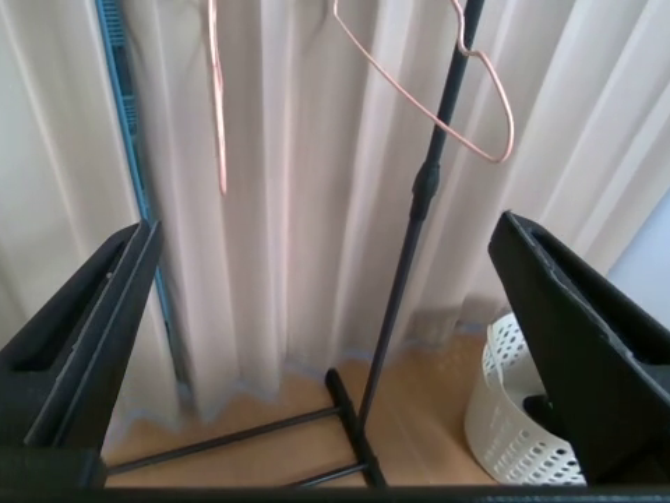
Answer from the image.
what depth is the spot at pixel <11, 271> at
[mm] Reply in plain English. It's roughly 710 millimetres from the lens.
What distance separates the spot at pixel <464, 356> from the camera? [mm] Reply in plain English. Roughly 1484 millimetres from the viewpoint.
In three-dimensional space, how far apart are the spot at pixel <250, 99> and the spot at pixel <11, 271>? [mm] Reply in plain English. 488 millimetres or so.
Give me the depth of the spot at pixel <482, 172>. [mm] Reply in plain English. Depth: 1055 millimetres.
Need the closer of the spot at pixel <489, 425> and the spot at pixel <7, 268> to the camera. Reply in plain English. That's the spot at pixel <7, 268>.
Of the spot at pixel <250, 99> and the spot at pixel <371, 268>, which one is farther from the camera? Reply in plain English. Farther: the spot at pixel <371, 268>
